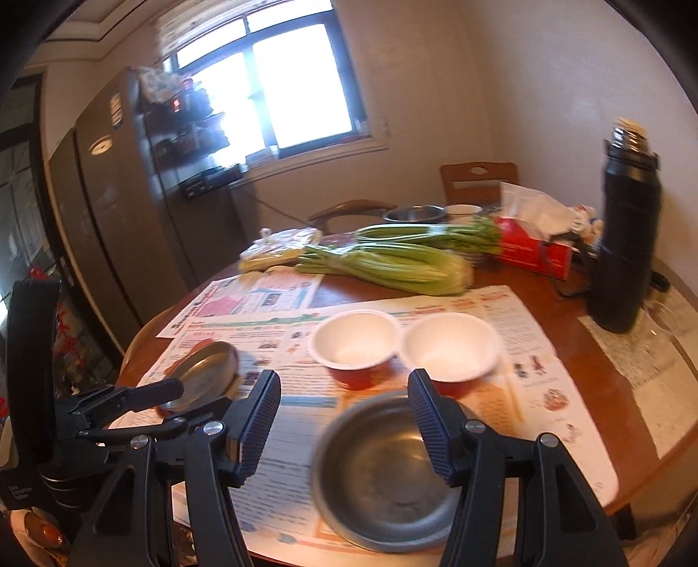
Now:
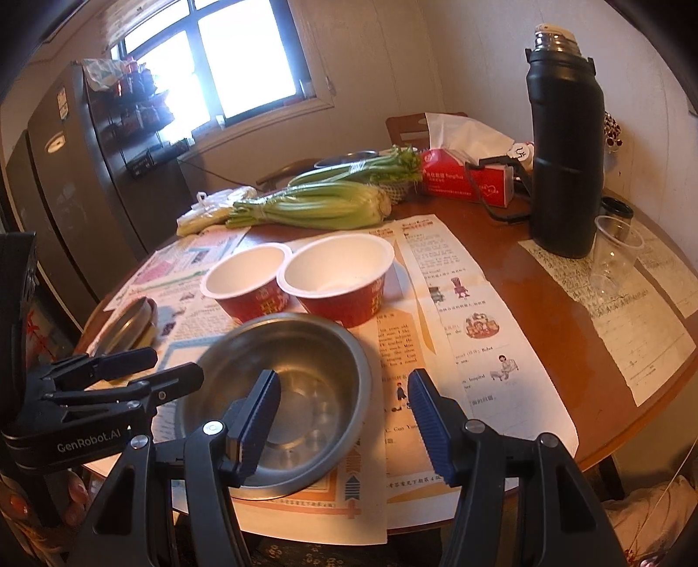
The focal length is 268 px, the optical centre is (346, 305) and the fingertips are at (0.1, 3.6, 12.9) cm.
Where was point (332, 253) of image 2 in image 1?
[440, 332]
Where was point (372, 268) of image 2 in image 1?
[480, 353]
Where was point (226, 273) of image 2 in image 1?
[332, 337]
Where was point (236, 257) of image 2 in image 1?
[338, 321]
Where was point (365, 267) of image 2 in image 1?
[473, 351]
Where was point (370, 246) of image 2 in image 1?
[477, 329]
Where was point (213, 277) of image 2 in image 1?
[319, 339]
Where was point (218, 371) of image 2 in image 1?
[345, 440]
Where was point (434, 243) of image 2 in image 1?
[512, 318]
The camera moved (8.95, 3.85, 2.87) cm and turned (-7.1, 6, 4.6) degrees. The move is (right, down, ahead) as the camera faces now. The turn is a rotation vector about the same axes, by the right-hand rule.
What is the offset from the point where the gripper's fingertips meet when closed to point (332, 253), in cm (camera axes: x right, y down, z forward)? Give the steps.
Match in image 1: (440, 332)
Lens distortion: small
Corrected for the turn = (440, 332) rotated by (7.1, -6, -4.6) degrees = (410, 292)
Shift in x = 410 - 332 = 78 px
Pixels from centre = 410 - 346 = 64 px
Depth = (focal length * move right - pixels from centre * move ahead) / shift = (268 * 8.95 - 64 * 2.87) / 78 = (2398.6 - 183.68) / 78 = 2214.92 / 78 = 28.4 cm
Right of the camera = (x - centre x) * depth / focal length = (332 - 346) * 28.4 / 268 = -1.5 cm
Down from the camera = (y - centre y) * depth / focal length = (253 - 305) * 28.4 / 268 = -5.5 cm
Offset = (right, down, depth) - fingertips = (-1.5, -5.5, 28.4) - (0.1, 3.6, 12.9) = (-1.6, -9.1, 15.5) cm
Between the fingers? no
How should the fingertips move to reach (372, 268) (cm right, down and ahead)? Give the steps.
Match in image 1: (480, 353)
Lens distortion: too large to triangulate
Depth ~ 26.8 cm
Right of the camera = (x - centre x) * depth / focal length = (372 - 346) * 26.8 / 268 = 2.6 cm
Down from the camera = (y - centre y) * depth / focal length = (268 - 305) * 26.8 / 268 = -3.7 cm
Offset = (right, down, depth) - fingertips = (2.6, -3.7, 26.8) - (0.1, 3.6, 12.9) = (2.5, -7.3, 13.9) cm
Between the fingers? no
